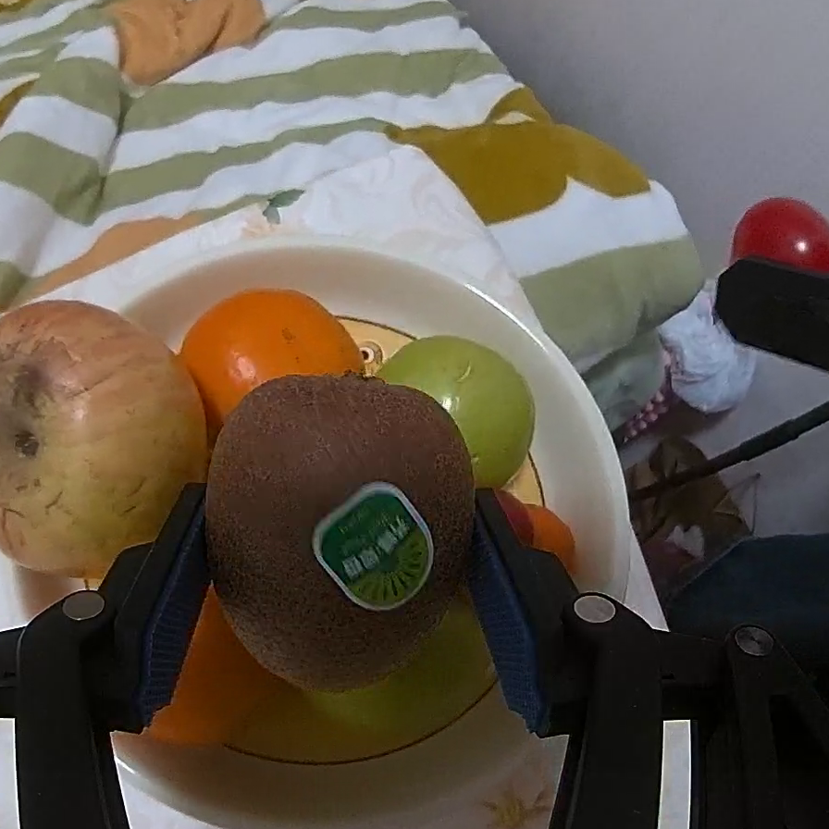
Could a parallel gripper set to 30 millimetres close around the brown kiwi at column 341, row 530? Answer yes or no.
No
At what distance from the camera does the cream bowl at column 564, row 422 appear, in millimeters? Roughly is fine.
Close to 186 millimetres.
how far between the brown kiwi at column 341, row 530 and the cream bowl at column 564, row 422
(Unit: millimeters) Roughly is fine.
Best guess: 126 millimetres.
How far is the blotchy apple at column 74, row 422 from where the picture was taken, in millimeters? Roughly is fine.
About 112 millimetres from the camera.
